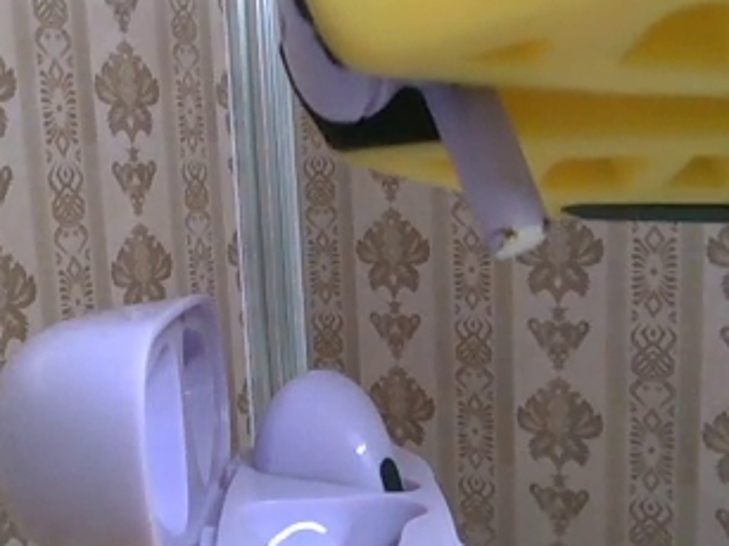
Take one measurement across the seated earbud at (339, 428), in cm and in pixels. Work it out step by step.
Real size ~ 1.1 cm
Endpoints: (268, 417), (387, 436)
Size in pixels = sqrt((387 - 268)**2 + (436 - 417)**2) = 121 px
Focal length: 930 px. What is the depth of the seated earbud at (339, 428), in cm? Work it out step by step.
Distance from the camera = focal length * real size / size in pixels = 930 * 1.1 / 121 = 8.5 cm
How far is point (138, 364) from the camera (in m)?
0.067
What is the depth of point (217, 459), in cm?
8.8
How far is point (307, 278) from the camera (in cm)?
83.4
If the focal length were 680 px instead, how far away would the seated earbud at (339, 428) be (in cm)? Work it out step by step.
Distance from the camera = focal length * real size / size in pixels = 680 * 1.1 / 121 = 6.2 cm
